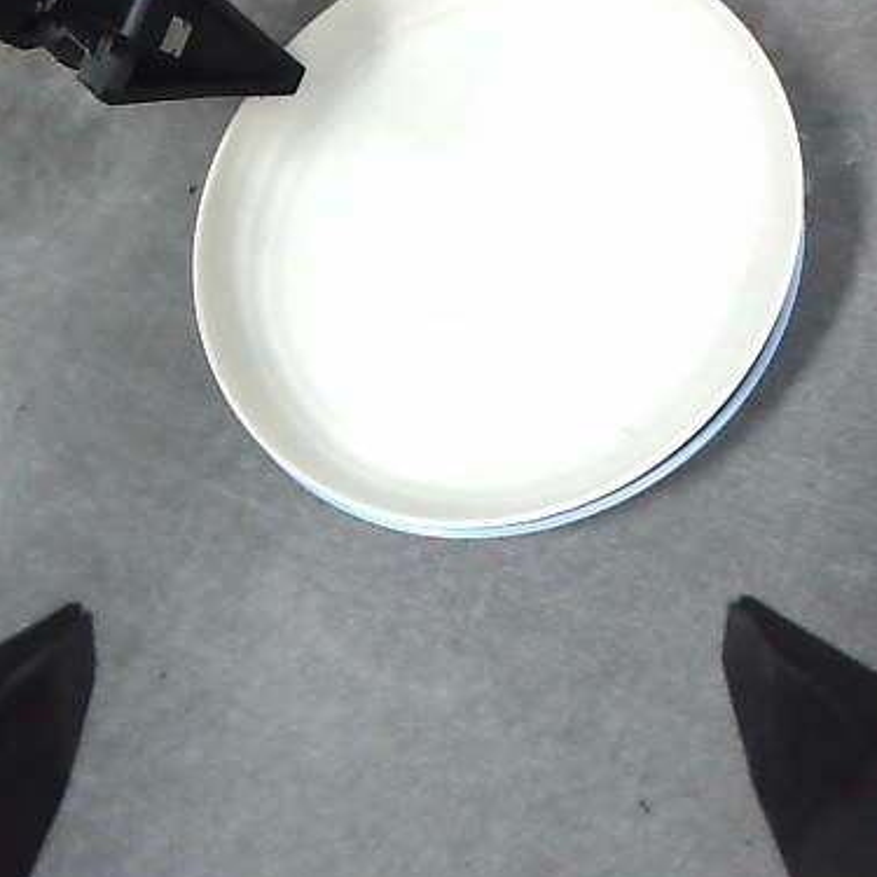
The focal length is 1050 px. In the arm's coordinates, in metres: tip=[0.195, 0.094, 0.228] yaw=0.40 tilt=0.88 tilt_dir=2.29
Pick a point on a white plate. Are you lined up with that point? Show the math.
White plate: pixel (496, 223)
Going straight down, the gripper lands at: (661, 791)
Offset right in the image ≈ -0.038 m
Offset up in the image ≈ 0.188 m
Image right, in the arm's axes = (cos(yaw), sin(yaw)) = (cos(0.40), sin(0.40)) = (0.921, 0.389)
Image up, in the arm's axes = (-sin(yaw), cos(yaw)) = (-0.389, 0.921)
Move = offset right · image right + offset up · image up = -0.038 · (0.921, 0.389) + 0.188 · (-0.389, 0.921) = (-0.108, 0.158) m
Goal = tip + move = (0.195, 0.094) + (-0.108, 0.158) = (0.087, 0.252) m
Distance to move = √((-0.108)² + 0.158²) = 0.191 m
Lined up (within 0.02 m)? 0.191 ≥ 0.02, so no
